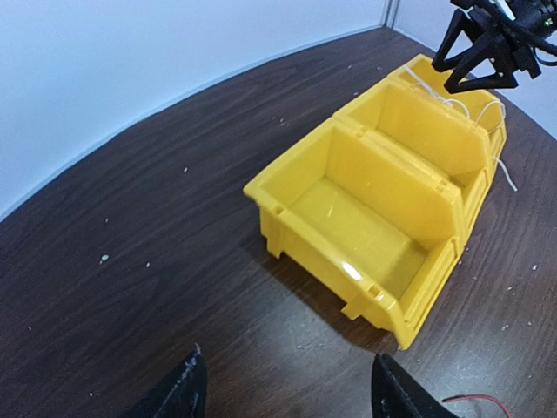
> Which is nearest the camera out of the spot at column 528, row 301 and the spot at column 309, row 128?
the spot at column 528, row 301
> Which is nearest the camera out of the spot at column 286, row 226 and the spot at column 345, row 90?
the spot at column 286, row 226
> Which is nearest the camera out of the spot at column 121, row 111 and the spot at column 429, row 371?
the spot at column 429, row 371
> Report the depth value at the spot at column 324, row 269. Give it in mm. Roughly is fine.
238 mm
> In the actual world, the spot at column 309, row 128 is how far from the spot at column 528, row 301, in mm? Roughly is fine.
353 mm
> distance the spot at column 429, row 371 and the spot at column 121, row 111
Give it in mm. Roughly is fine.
507 mm
